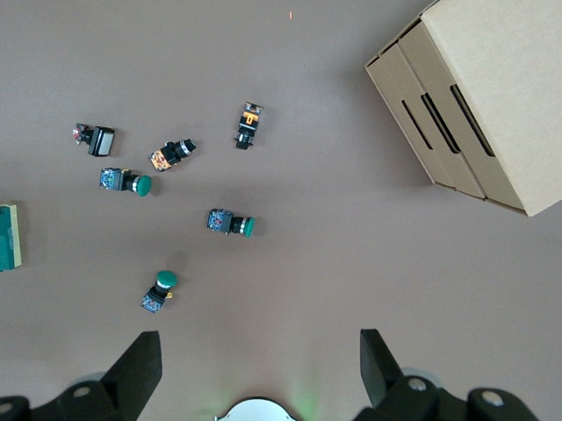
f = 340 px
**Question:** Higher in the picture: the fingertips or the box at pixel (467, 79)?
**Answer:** the box at pixel (467, 79)

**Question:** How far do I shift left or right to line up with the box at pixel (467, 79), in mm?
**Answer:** right by 195 mm

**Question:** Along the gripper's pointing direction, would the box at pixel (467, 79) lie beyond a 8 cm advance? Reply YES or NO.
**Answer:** YES

